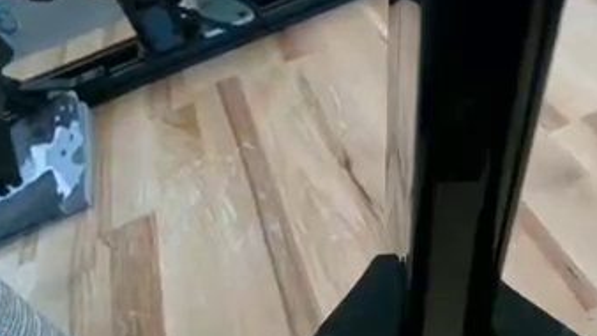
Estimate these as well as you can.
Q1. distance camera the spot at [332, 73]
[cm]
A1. 48.7

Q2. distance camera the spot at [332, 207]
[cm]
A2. 36.9

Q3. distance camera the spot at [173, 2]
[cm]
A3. 54.8

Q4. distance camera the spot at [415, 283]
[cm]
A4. 6.5

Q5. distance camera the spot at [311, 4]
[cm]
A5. 57.4

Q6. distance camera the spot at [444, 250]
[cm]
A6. 6.1

